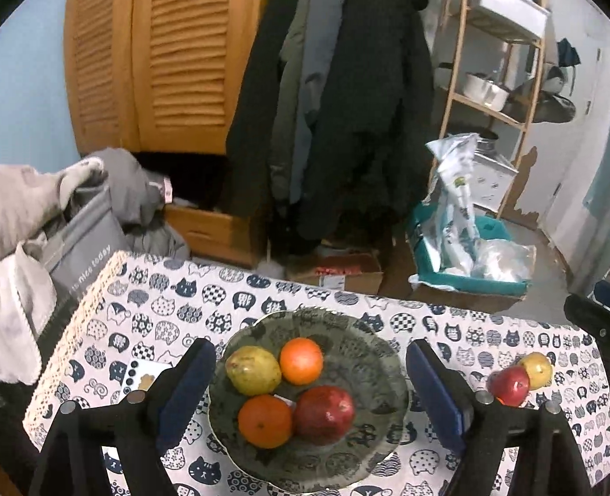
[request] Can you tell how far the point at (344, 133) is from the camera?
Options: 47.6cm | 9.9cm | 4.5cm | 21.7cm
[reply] 47.6cm
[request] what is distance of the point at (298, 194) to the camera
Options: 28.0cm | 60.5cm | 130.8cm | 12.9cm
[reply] 60.5cm
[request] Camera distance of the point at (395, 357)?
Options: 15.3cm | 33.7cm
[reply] 33.7cm
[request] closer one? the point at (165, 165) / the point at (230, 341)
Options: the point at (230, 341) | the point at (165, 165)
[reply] the point at (230, 341)
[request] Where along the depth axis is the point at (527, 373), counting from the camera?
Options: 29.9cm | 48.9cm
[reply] 29.9cm
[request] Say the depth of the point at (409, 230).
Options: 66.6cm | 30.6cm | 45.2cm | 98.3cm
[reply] 66.6cm
